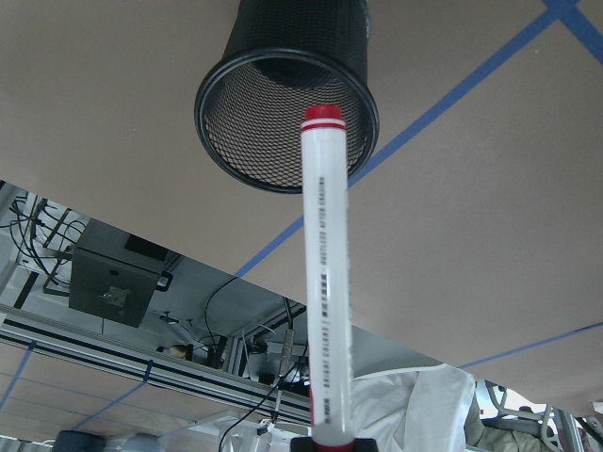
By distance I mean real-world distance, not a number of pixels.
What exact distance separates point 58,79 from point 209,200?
165 mm

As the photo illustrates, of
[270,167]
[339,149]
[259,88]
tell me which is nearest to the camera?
[339,149]

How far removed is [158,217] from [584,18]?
405mm

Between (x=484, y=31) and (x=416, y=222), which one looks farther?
(x=416, y=222)

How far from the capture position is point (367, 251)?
48.6cm

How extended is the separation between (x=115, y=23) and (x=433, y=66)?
22.2 centimetres

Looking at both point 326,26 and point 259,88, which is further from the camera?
point 259,88

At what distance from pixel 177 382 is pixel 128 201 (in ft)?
2.554

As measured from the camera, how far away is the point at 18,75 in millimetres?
344

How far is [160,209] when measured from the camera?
0.461 m

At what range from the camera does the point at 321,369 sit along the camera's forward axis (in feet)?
0.446

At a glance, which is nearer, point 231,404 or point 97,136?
point 97,136

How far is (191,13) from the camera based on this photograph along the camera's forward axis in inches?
11.46

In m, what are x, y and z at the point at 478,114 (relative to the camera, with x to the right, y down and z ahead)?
(0.133, -0.086, 0.330)

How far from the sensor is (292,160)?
289 mm

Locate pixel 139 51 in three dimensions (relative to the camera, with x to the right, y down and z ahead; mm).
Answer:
(-117, -128, 317)

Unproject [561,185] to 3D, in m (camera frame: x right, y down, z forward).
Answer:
(0.226, -0.037, 0.380)

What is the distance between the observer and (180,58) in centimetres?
31.9

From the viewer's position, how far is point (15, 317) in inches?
37.41

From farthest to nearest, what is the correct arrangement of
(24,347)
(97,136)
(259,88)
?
1. (24,347)
2. (97,136)
3. (259,88)

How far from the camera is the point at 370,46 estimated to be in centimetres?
29.6

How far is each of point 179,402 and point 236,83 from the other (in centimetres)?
110.8

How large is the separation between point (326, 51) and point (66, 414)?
161.2 cm
